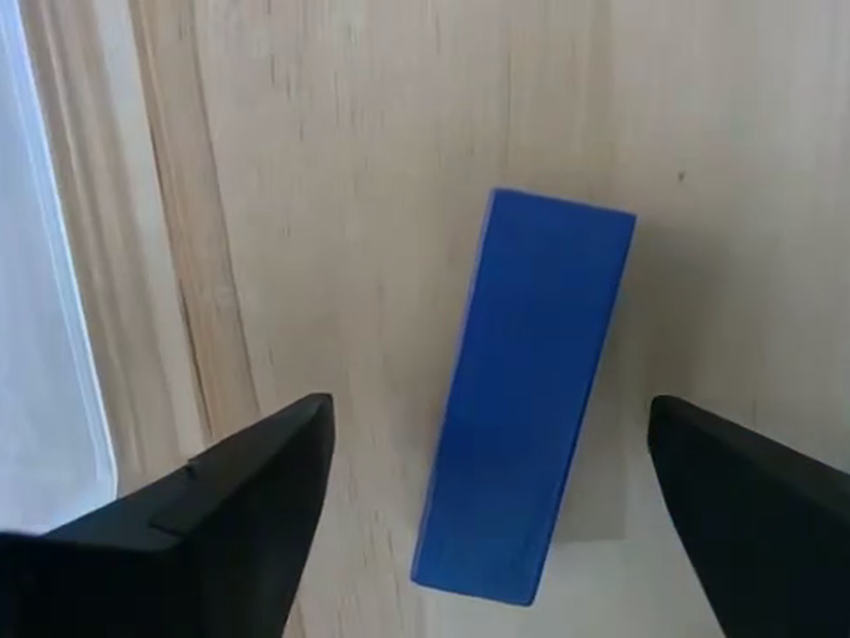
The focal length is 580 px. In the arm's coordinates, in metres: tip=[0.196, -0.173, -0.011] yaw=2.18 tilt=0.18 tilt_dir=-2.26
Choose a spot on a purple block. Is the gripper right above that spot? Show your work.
Purple block: pixel (525, 394)
Where the gripper would land: (503, 424)
Offset right in the picture ~ 0.003 m
Offset up in the picture ~ 0.009 m
Picture right, in the arm's axes = (cos(yaw), sin(yaw)) = (cos(2.18), sin(2.18)) = (-0.572, 0.820)
Picture up, in the arm's axes = (-sin(yaw), cos(yaw)) = (-0.820, -0.572)
Move = offset right * picture right + offset up * picture up = 0.003 * (-0.572, 0.820) + 0.009 * (-0.820, -0.572) = (-0.009, -0.003) m
New position = tip + move = (0.196, -0.173) + (-0.009, -0.003) = (0.187, -0.176) m
Length of the move = sqrt((-0.009)**2 + (-0.003)**2) = 0.009 m
Lined up (within 0.02 m)? 0.009 < 0.02, so yes
